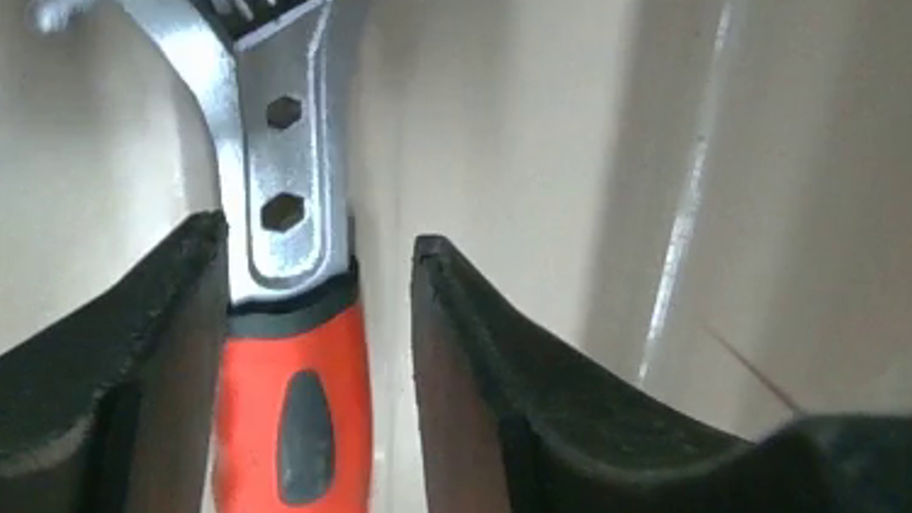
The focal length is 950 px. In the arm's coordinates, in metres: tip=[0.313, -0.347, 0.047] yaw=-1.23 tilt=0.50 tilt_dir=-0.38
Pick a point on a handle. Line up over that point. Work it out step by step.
Handle: pixel (293, 409)
Where the gripper would land: (281, 184)
Error right in the picture ≈ 0.001 m
Error up in the picture ≈ -0.051 m
Picture right, in the arm's axes = (cos(yaw), sin(yaw)) = (cos(-1.23), sin(-1.23)) = (0.334, -0.942)
Picture up, in the arm's axes = (-sin(yaw), cos(yaw)) = (0.942, 0.334)
Move = error right × picture right + error up × picture up = 0.001 × (0.334, -0.942) + (-0.051) × (0.942, 0.334) = (-0.048, -0.018) m
New position = tip + move = (0.313, -0.347) + (-0.048, -0.018) = (0.265, -0.365) m
Length of the move = √((-0.048)² + (-0.018)²) = 0.051 m
Lined up before the move (within 0.02 m)? 0.051 ≥ 0.02, so no
